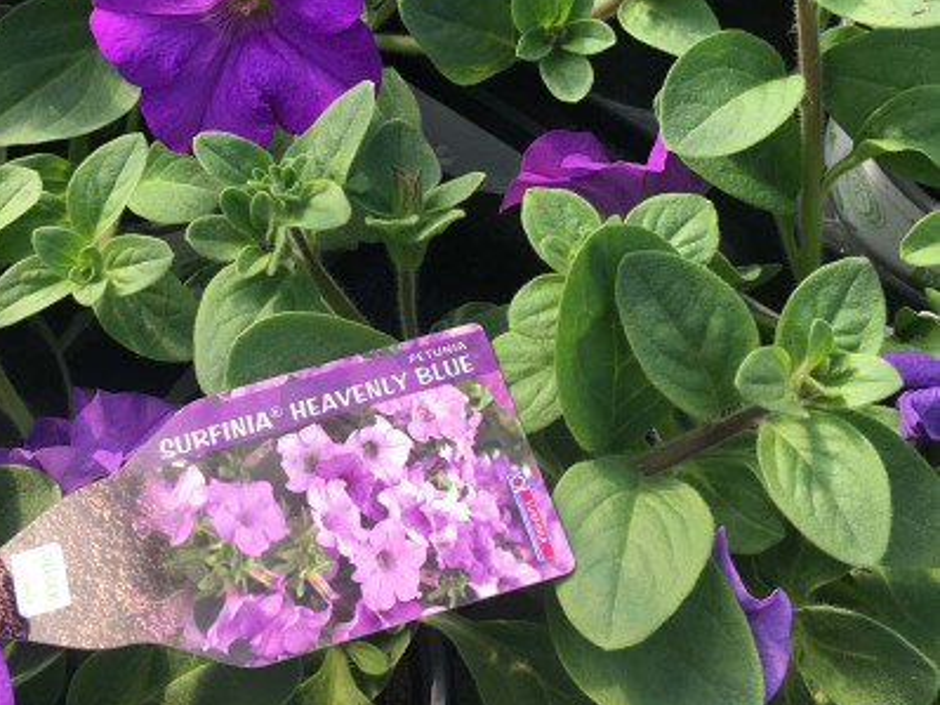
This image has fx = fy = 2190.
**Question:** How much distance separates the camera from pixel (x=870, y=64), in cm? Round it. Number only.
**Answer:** 52

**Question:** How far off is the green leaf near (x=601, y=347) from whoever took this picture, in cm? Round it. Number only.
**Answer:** 45

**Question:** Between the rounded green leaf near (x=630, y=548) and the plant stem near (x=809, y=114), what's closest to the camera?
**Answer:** rounded green leaf

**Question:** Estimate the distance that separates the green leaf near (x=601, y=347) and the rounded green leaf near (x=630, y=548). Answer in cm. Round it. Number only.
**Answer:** 4

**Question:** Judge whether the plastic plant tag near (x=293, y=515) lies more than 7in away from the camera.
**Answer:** Yes

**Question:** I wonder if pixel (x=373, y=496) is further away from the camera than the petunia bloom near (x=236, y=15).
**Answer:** No

